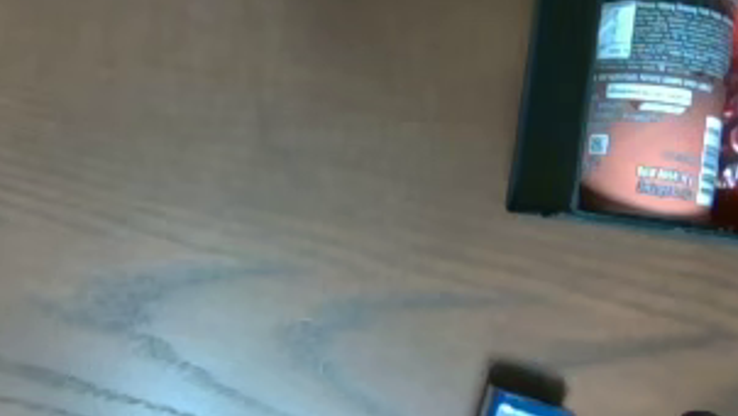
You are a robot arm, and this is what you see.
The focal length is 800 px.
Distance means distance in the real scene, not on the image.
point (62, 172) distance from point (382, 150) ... 158 mm
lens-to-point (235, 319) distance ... 385 mm
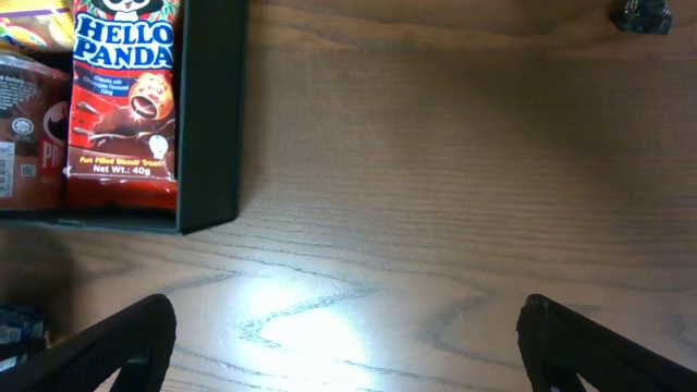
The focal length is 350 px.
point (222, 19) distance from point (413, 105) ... 145 mm
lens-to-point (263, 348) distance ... 280 mm
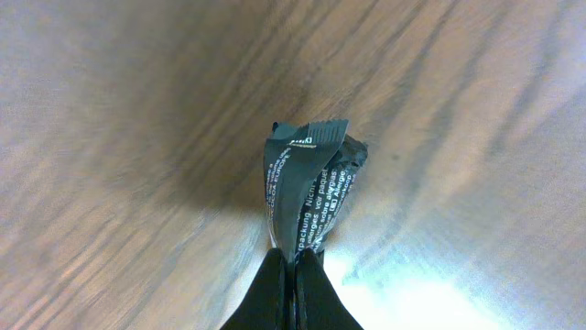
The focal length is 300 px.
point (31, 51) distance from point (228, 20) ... 84 mm
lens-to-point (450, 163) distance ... 119 mm
